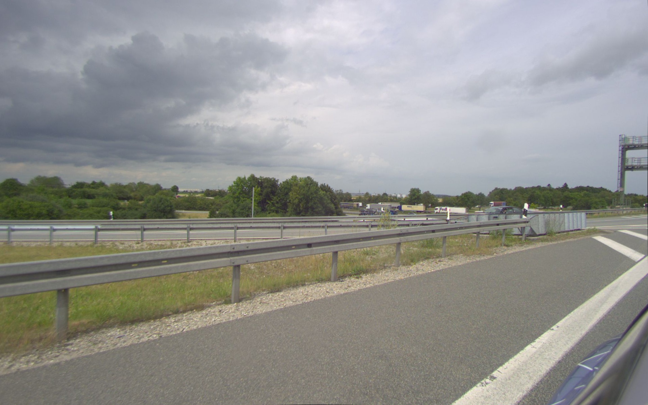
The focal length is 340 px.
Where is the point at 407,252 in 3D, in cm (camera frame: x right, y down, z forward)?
(259, 153, 988)

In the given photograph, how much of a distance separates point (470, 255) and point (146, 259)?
382 inches

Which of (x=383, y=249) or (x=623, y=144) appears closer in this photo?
(x=383, y=249)

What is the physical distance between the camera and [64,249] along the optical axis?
12.9m

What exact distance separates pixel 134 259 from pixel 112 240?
616cm

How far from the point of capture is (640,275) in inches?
271

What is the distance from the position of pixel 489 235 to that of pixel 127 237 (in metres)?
17.1

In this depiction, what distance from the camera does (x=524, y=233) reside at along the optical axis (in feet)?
43.1

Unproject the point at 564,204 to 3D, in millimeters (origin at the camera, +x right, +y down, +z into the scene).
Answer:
(23512, 511, 32123)

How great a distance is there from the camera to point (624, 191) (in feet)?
159

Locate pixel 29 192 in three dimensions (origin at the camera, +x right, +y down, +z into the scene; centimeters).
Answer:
(-5884, -113, 6798)

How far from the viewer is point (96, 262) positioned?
9.57m

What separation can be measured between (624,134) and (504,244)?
5359 centimetres

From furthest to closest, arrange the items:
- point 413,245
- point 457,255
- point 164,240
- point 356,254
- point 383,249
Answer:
1. point 164,240
2. point 413,245
3. point 383,249
4. point 356,254
5. point 457,255

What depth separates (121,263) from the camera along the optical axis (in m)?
9.38

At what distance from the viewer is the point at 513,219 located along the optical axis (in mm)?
11585

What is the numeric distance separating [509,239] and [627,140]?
53693 millimetres

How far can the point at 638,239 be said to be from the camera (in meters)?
12.5

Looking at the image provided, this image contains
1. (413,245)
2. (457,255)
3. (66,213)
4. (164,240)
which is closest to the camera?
(457,255)

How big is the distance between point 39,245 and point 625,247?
2175cm

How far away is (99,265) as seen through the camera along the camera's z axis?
9.10 meters

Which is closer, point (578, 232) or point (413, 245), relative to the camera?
point (413, 245)

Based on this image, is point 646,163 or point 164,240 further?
point 646,163
